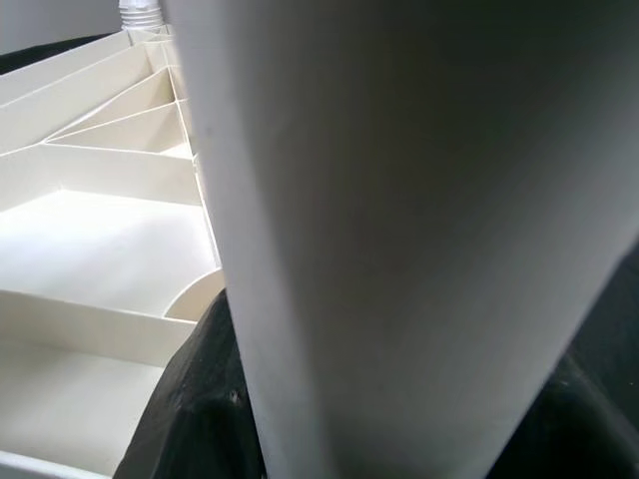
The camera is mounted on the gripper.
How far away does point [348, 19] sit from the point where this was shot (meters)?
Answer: approximately 0.040m
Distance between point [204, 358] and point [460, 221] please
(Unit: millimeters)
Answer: approximately 42mm
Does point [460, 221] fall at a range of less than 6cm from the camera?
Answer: yes
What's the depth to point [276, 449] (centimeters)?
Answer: approximately 6.2cm
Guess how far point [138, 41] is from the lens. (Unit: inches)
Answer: approximately 14.8in
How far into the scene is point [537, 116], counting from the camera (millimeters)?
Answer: approximately 43mm
